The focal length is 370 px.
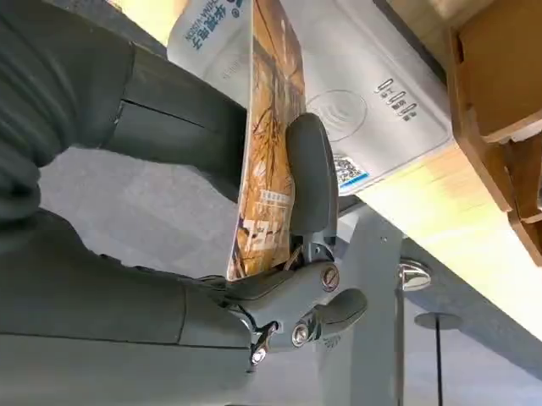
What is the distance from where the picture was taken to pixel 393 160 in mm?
181

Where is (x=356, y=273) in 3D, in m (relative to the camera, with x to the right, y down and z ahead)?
(0.313, 0.259, 1.323)

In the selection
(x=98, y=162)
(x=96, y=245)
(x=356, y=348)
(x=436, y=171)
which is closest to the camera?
(x=436, y=171)

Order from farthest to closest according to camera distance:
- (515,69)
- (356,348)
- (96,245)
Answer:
(96,245), (356,348), (515,69)

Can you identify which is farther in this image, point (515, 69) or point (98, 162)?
point (98, 162)

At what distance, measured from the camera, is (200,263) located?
2.29m

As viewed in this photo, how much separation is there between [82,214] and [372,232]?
1.58 meters

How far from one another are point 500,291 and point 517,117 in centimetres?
28.0

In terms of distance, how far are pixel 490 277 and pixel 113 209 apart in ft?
6.37

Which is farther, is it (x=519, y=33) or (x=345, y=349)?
(x=345, y=349)

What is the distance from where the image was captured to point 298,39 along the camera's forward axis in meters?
0.14

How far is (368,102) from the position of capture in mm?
158

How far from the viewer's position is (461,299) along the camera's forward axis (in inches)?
78.51

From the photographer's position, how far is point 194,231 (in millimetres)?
1970

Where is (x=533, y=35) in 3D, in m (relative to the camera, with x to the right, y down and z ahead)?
(0.089, -0.057, 0.118)

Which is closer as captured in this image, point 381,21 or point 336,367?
point 381,21

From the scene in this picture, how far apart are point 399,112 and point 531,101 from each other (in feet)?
0.19

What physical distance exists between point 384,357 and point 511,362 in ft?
7.13

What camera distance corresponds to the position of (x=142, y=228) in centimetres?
208.4

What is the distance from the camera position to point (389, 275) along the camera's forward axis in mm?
1372

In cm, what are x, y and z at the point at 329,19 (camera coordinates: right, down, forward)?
(2.1, -6.7, 13.3)

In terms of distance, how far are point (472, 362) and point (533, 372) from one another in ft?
1.52

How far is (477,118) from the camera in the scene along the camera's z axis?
0.12 m
